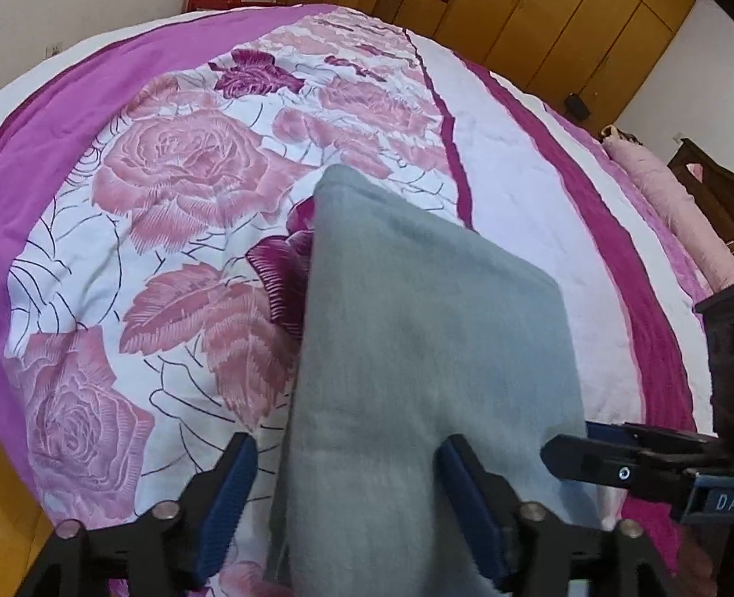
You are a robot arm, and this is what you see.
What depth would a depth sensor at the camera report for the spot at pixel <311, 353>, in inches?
4.2 in
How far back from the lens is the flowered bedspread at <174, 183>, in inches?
6.7 in
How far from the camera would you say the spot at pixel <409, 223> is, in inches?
6.0 in
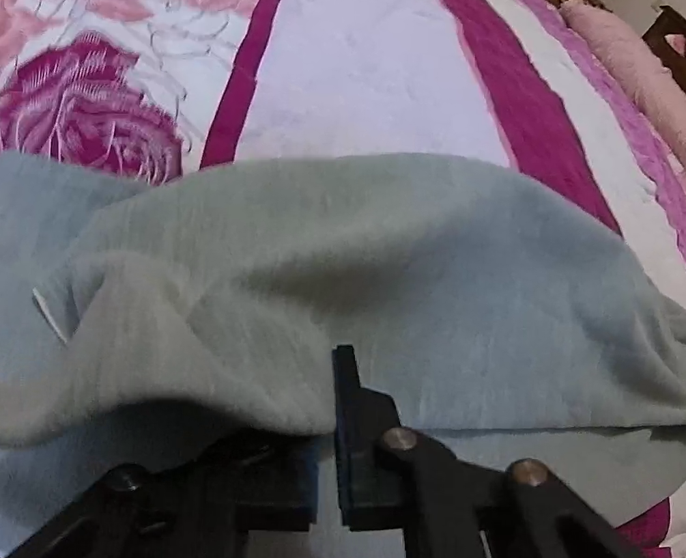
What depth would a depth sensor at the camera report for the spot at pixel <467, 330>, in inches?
7.6 in
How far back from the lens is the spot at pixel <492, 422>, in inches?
7.7 in
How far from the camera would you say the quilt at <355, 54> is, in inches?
10.6 in
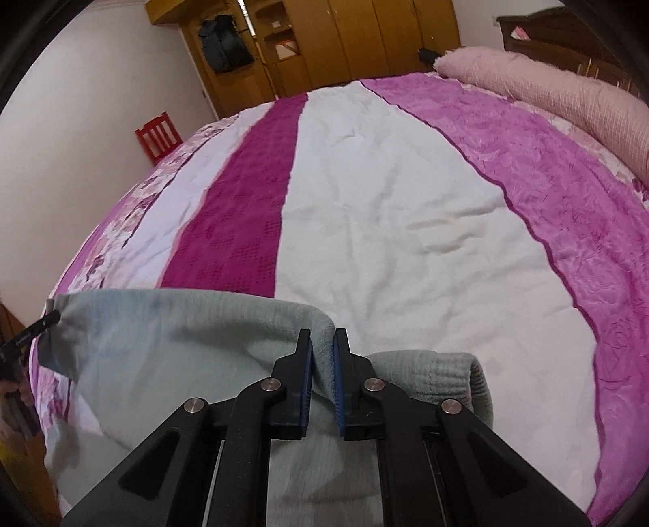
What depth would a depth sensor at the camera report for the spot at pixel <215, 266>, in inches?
11.0 in
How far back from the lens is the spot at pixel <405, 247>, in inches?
9.0 in
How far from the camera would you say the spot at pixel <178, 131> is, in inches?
83.1 in
